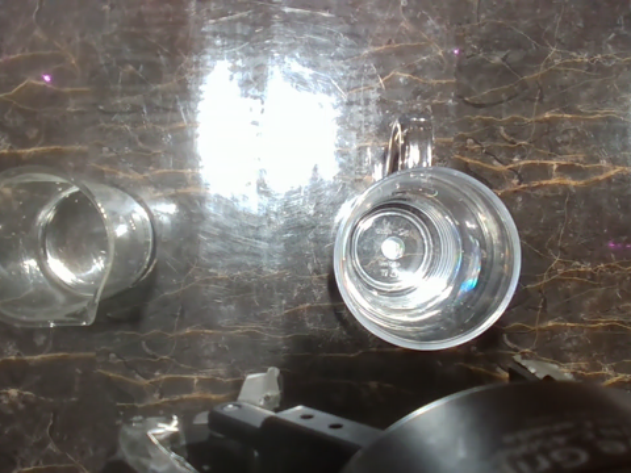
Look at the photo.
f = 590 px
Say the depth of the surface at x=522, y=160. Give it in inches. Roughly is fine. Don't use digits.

seventeen inches

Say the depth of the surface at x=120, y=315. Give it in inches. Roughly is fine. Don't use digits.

seventeen inches

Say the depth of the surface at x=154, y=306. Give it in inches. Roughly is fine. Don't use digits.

seventeen inches

